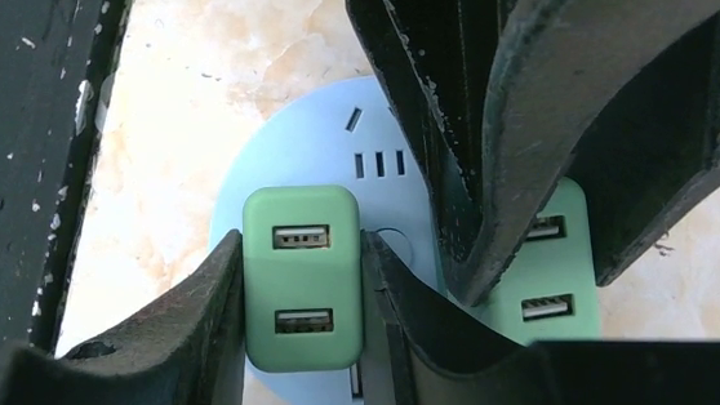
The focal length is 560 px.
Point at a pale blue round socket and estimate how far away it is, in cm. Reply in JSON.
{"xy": [340, 124], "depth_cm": 18.0}
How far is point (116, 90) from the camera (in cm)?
19.4
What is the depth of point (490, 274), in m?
0.115
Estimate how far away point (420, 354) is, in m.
0.071
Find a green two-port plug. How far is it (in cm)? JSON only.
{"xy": [301, 219], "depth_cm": 12.0}
